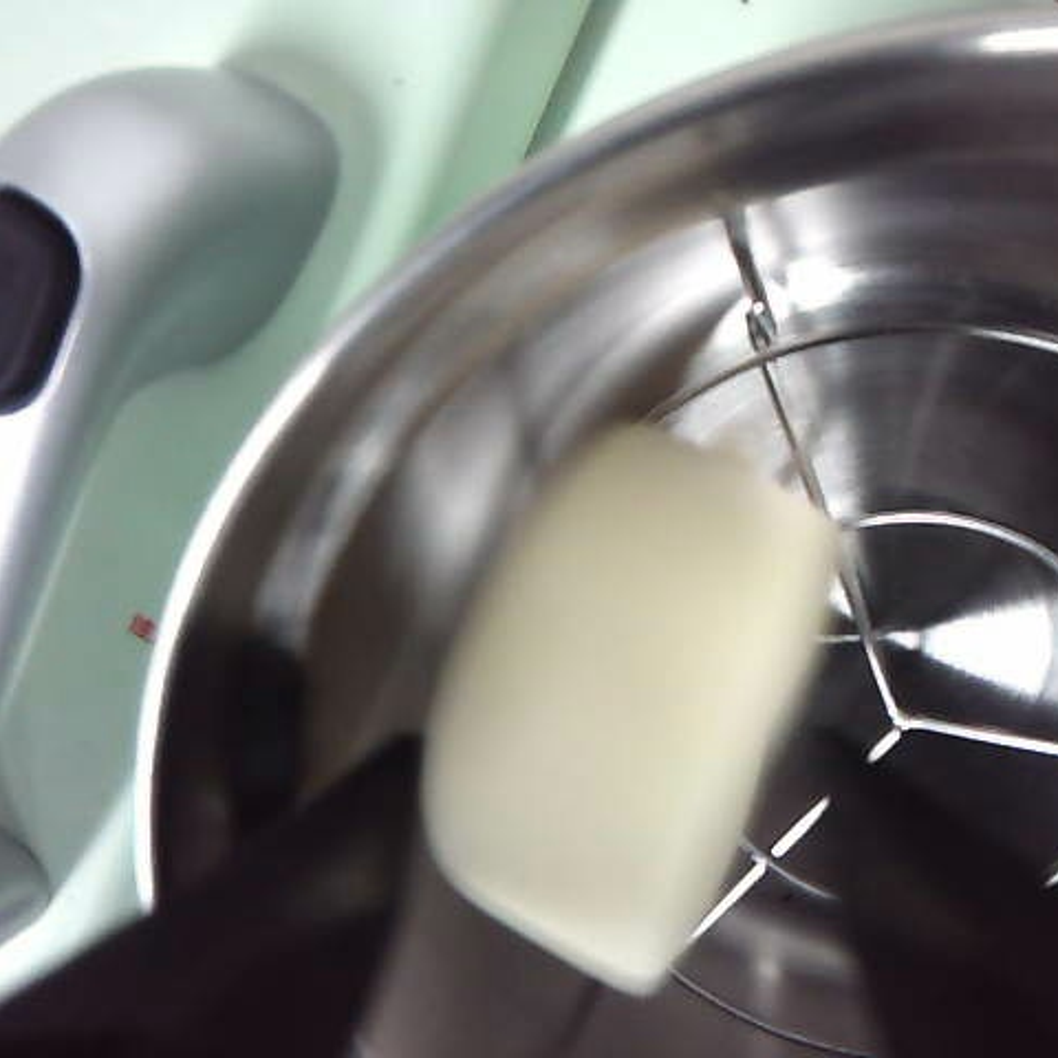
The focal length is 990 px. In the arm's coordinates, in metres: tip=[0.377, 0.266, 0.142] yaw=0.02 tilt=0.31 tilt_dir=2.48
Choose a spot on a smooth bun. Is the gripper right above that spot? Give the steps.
Smooth bun: at (631, 693)
Where the gripper would land: (620, 764)
Offset right in the image ≈ 0.005 m
Offset up in the image ≈ 0.016 m
Image right, in the arm's axes = (cos(yaw), sin(yaw)) = (cos(0.02), sin(0.02)) = (1.000, 0.020)
Image up, in the arm's axes = (-sin(yaw), cos(yaw)) = (-0.020, 1.000)
Move = offset right × image right + offset up × image up = 0.005 × (1.000, 0.020) + 0.016 × (-0.020, 1.000) = (0.005, 0.016) m
New position = tip + move = (0.377, 0.266) + (0.005, 0.016) = (0.382, 0.282) m
Distance to move = √(0.005² + 0.016²) = 0.017 m
Lined up (within 0.02 m)? 0.017 < 0.02, so yes
